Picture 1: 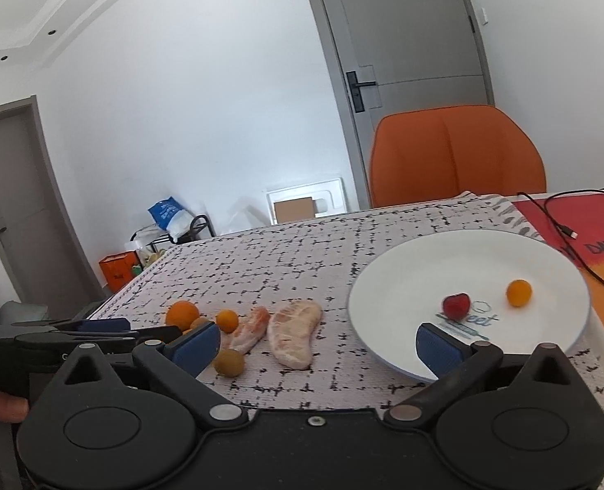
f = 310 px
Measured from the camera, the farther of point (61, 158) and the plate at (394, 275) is point (61, 158).
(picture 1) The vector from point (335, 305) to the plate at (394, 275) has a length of seven centimetres.
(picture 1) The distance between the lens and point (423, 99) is one hundred forty-three centimetres.
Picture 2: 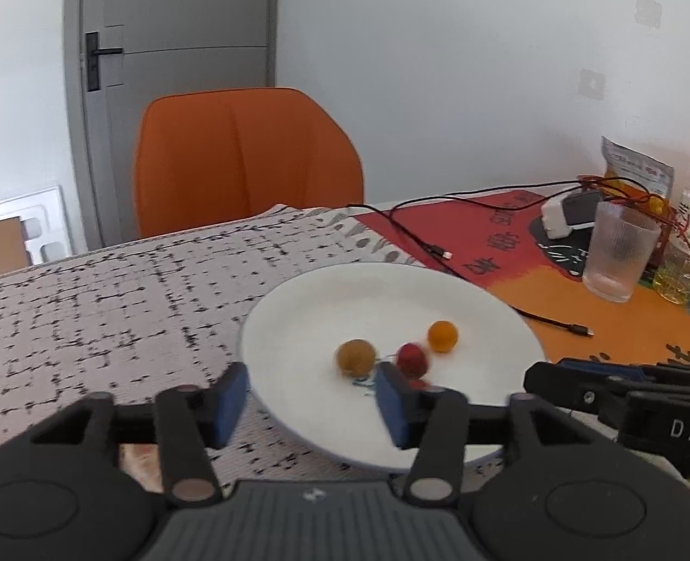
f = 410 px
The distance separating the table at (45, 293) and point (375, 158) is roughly one hundred five centimetres.
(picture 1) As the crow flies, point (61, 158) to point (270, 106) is two hundred two centimetres.
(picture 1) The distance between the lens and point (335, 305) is thirty-one centimetres.
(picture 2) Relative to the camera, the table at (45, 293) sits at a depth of thirty-three centimetres.
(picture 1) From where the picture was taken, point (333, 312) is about thirty centimetres away.
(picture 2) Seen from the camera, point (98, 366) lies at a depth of twenty-five centimetres.
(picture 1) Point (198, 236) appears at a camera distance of one hundred ninety-seven centimetres.
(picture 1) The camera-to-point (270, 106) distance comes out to one hundred sixty-four centimetres.
